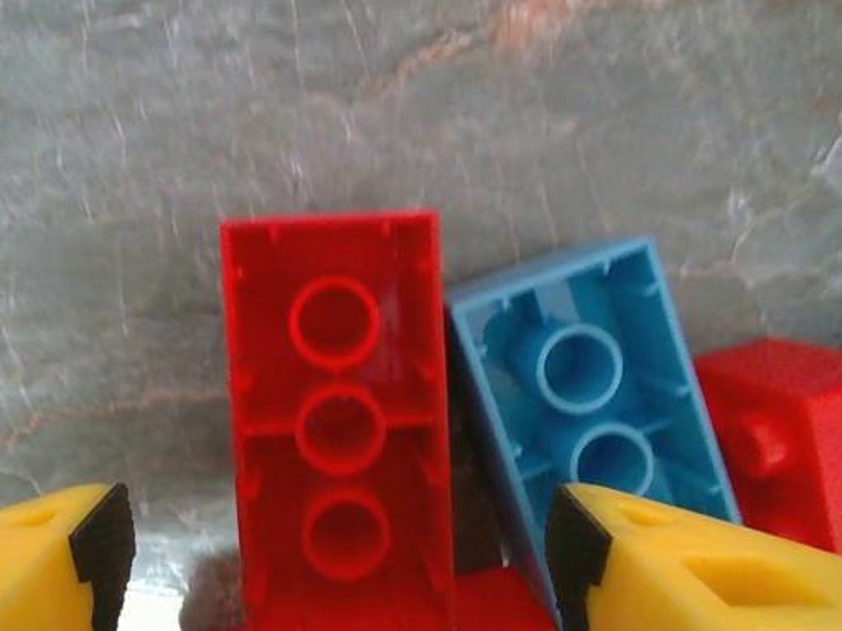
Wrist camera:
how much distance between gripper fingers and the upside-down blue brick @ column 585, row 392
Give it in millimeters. About 41 millimetres
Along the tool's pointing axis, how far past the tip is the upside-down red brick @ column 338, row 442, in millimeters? About 8 millimetres
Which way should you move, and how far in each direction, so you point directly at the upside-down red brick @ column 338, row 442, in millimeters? Left 0 millimetres; up 6 millimetres
